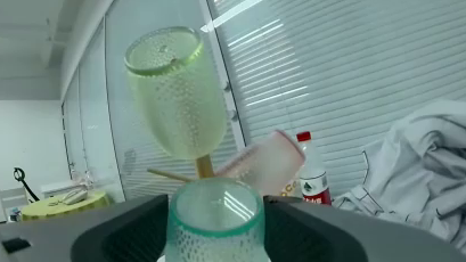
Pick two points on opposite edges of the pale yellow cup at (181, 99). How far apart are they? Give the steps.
Real span ≈ 11.6 cm
Opposite edges: (153, 30), (204, 157)
Apparent span = √((204 - 153)² + (157 - 30)²) = 137 px
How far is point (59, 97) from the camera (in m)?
3.130
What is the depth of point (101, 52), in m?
1.373
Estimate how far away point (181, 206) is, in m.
0.087
